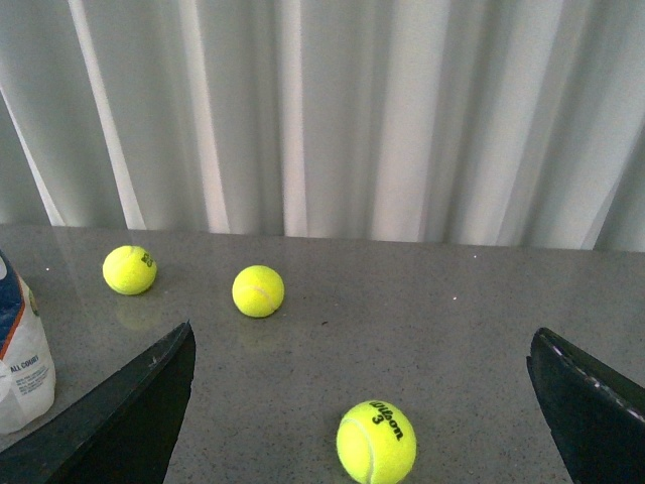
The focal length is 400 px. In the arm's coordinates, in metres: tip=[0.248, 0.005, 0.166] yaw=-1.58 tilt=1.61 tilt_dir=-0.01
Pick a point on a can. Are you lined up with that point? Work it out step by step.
Can: pixel (22, 353)
Going straight down, the gripper lands: below the image
Gap right in the image: about -0.282 m
Gap up in the image: about 0.190 m
Image right, in the arm's axes = (cos(yaw), sin(yaw)) = (cos(-1.58), sin(-1.58)) = (-0.009, -1.000)
Image up, in the arm's axes = (-sin(yaw), cos(yaw)) = (1.000, -0.009)
Move = gap right * image right + gap up * image up = -0.282 * (-0.009, -1.000) + 0.190 * (1.000, -0.009) = (0.193, 0.280) m
New position = tip + move = (0.248, 0.005) + (0.193, 0.280) = (0.441, 0.285) m
Length of the move = sqrt(0.193^2 + 0.280^2) = 0.340 m
Lined up (within 0.02 m)? 0.340 >= 0.02, so no
